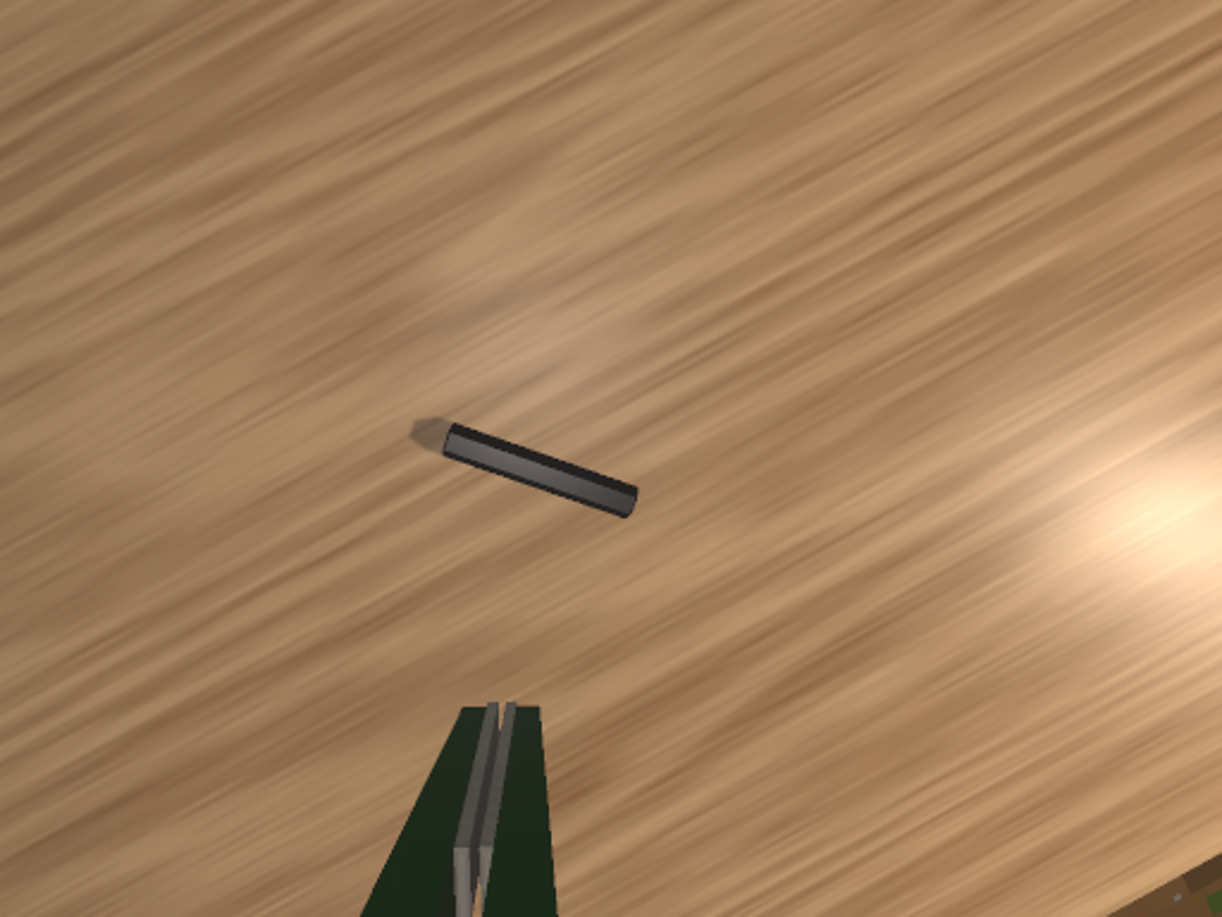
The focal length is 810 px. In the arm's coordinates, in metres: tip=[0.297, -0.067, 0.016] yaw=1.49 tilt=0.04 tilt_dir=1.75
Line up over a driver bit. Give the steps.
Driver bit: pixel (540, 471)
Spot straight below the gripper: (523, 529)
Offset right in the picture ≈ 0.005 m
Offset up in the picture ≈ 0.016 m
Picture right, in the arm's axes = (cos(yaw), sin(yaw)) = (cos(1.49), sin(1.49)) = (0.081, 0.997)
Picture up, in the arm's axes = (-sin(yaw), cos(yaw)) = (-0.997, 0.081)
Move = offset right × picture right + offset up × picture up = 0.005 × (0.081, 0.997) + 0.016 × (-0.997, 0.081) = (-0.016, 0.006) m
Target = tip + move = (0.297, -0.067) + (-0.016, 0.006) = (0.281, -0.061) m
Distance to move = √((-0.016)² + 0.006²) = 0.017 m
Lined up before moving (within 0.02 m)? 0.017 < 0.02, so yes
